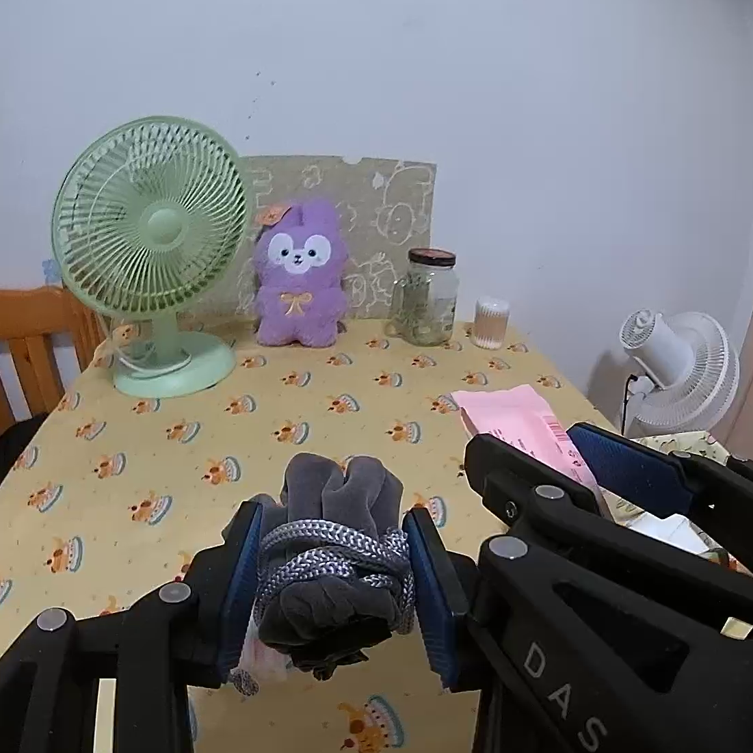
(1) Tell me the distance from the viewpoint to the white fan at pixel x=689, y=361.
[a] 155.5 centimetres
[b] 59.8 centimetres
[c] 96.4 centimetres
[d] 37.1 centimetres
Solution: b
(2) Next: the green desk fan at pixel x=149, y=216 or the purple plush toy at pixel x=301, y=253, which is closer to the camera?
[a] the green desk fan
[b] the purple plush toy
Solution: a
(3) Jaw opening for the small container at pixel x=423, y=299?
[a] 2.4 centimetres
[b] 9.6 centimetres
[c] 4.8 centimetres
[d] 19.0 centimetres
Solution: b
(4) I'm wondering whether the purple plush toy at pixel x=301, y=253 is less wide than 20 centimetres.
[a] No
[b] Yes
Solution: b
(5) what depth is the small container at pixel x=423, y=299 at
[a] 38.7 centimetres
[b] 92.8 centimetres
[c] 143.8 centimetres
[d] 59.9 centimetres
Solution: d
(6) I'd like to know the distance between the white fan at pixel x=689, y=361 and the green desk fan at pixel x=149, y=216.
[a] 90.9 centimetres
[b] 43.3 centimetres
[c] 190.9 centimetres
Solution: a
